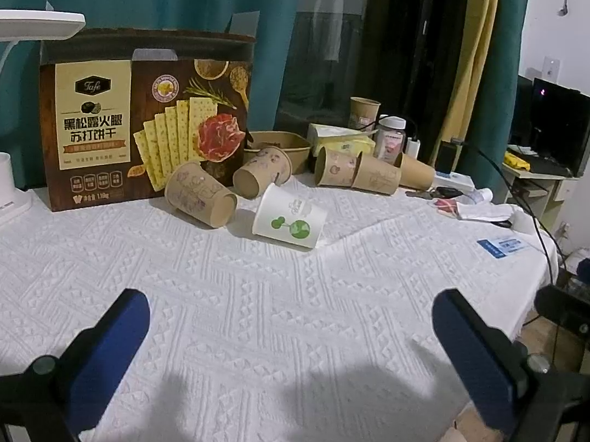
Prompt: Would it be wrong to call the cracker box near (133, 103) the smaller one compared with the brown paper cup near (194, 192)?
Response: yes

Prompt: To slide the cracker box near (133, 103) toward the centre of the photo, which side of it should I push, left or right?
Response: left

Prompt: Suppose a toy car drives from the brown paper cup straight to the photo's right side. Does it have to cross the middle of the photo?
Response: yes

Prompt: When carrying the brown paper cup past obstacles, does the arm need more clearance than with the cracker box near (133, 103)?
Response: no

